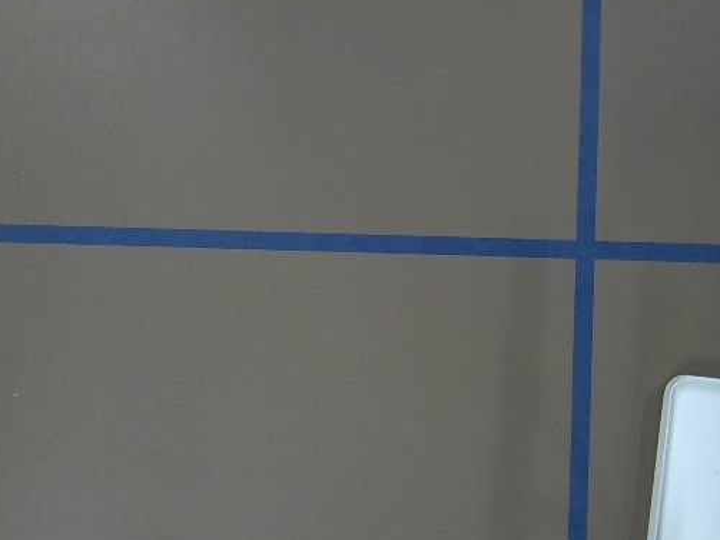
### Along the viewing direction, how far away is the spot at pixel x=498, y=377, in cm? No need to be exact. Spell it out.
Thirty-six centimetres.

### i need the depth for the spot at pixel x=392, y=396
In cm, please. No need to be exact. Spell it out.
Thirty-six centimetres.

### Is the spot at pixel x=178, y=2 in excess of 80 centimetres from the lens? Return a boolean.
False

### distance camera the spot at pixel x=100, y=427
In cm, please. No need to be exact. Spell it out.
Thirty-seven centimetres.

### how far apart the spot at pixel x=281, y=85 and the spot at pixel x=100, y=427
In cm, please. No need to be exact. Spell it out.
Twenty-one centimetres.

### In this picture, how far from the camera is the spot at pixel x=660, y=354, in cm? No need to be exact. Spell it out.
Thirty-five centimetres.

